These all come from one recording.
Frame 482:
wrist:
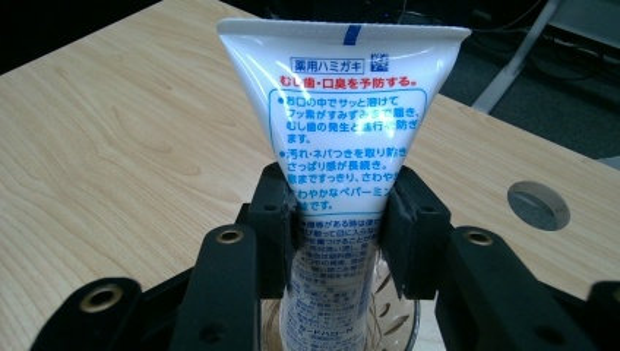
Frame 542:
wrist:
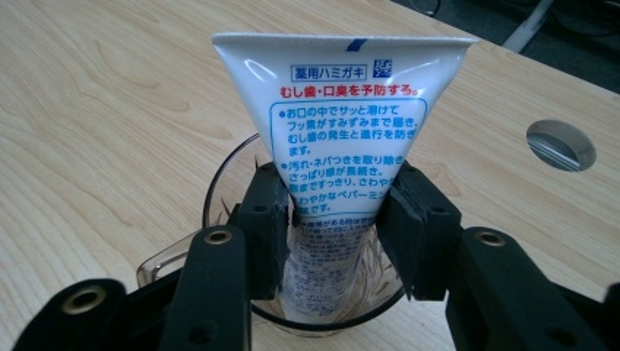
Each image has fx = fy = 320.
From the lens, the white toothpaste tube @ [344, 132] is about 3.2 inches away.
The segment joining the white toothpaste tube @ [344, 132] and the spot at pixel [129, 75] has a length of 10.9 inches.
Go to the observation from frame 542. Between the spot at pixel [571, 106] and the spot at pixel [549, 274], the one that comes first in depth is the spot at pixel [549, 274].
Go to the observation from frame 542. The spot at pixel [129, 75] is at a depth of 11.2 inches.
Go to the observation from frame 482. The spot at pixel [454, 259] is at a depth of 2.6 inches.
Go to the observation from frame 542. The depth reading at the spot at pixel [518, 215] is 8.5 inches.
